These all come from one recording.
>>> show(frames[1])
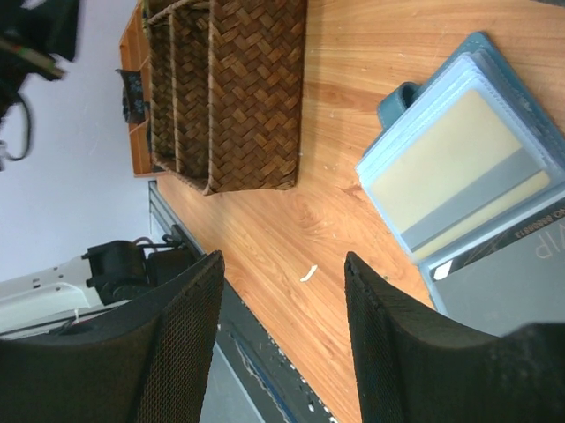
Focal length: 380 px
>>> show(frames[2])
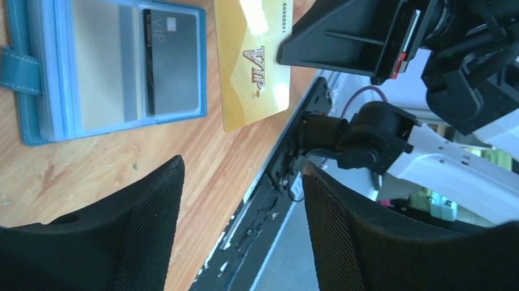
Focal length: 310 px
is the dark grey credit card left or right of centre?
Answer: Left.
